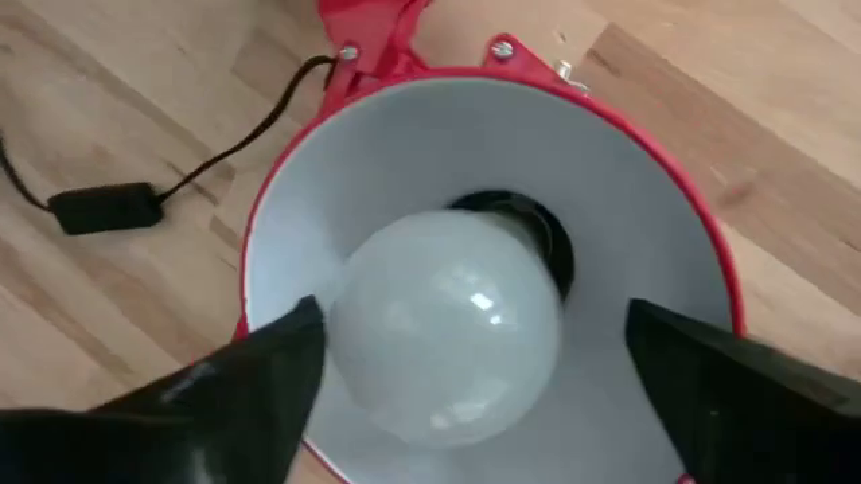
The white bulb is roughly 5.9 centimetres across.
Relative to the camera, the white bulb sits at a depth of 10.2 centimetres.
